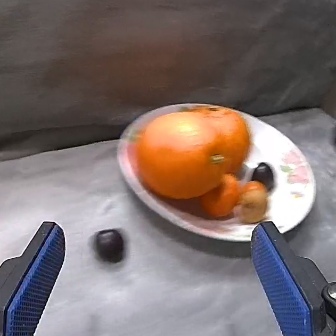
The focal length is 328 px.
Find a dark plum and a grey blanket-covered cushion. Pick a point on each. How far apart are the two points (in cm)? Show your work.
Dark plum: at (109, 244), depth ≈ 21.8 cm
Grey blanket-covered cushion: at (37, 36), depth ≈ 23.2 cm
Gap in the image plane ≈ 16.4 cm
Depth gap = 23.2 − 21.8 = 1.4 cm
Straight-line distance = √(gap in the image plane² + depth gap²) = √(16.4² + 1.4²) = 16.5 cm
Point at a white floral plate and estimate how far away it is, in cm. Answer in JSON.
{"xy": [298, 178], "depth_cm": 29.2}
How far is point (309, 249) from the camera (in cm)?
25.2
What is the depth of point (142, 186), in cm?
24.8
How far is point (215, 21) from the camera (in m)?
0.31
